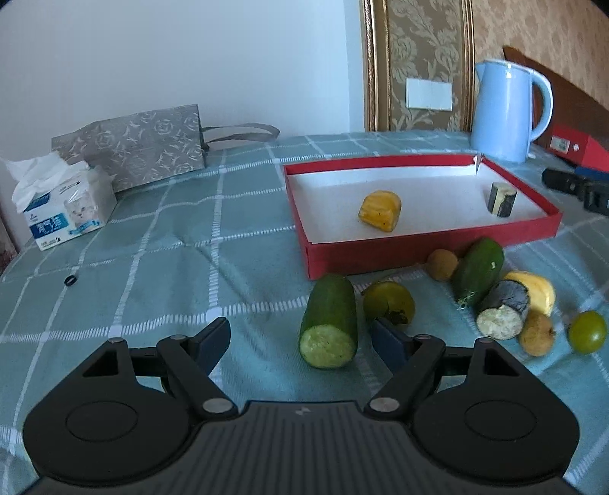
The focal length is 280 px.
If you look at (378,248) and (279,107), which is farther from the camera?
(279,107)

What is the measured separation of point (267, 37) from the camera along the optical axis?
592 millimetres

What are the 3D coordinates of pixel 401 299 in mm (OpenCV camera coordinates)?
(62, 28, 168)

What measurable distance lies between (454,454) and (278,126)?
0.81 m

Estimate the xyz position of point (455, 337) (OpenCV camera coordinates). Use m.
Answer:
(0.105, 0.057, 0.170)

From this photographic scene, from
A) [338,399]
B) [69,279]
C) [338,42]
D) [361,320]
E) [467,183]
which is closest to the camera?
[338,399]

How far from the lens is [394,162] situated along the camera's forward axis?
0.37 metres

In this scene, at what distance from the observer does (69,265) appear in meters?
0.26

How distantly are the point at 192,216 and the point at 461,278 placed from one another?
0.30 metres

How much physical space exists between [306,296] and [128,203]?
34.7 centimetres

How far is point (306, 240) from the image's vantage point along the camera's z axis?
0.21m

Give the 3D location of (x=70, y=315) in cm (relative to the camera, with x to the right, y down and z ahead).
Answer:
(-22.0, 5.8, 20.0)

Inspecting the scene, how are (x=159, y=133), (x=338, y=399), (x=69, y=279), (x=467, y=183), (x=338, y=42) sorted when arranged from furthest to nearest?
(x=338, y=42) → (x=159, y=133) → (x=467, y=183) → (x=69, y=279) → (x=338, y=399)

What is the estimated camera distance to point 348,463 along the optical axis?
0.04 m

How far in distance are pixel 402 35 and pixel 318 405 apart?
2.811 ft

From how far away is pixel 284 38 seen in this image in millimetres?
602

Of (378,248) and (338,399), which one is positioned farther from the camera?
(378,248)

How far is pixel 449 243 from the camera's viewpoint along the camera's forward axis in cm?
22.0

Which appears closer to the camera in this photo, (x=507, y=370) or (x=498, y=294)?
(x=507, y=370)

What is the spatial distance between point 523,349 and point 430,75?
808 mm

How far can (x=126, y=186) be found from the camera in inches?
16.08

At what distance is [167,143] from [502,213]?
519mm

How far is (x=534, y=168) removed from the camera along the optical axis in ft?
1.52
